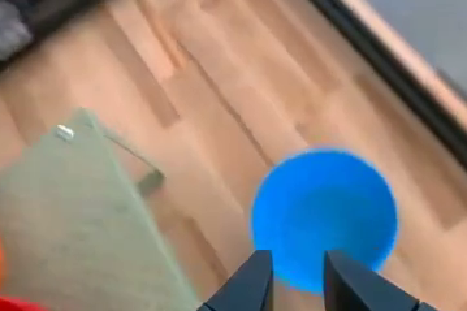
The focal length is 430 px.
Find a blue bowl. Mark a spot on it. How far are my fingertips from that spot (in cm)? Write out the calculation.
Where the fingertips would meet: pixel (307, 274), depth ≈ 10.9 cm
Blue bowl: pixel (325, 204), depth ≈ 39.3 cm
Ahead = object depth - fingertip depth = 39.3 - 10.9 = 28.4 cm
Right of the fingertips ≈ 4.4 cm
Down from the fingertips ≈ -1.5 cm
Total distance = √(ahead² + right² + down²) = √(28.4² + 4.4² + (-1.5)²) = 28.8 cm
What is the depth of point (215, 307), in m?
0.073
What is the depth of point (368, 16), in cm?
43.1
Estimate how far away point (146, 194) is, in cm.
43.7
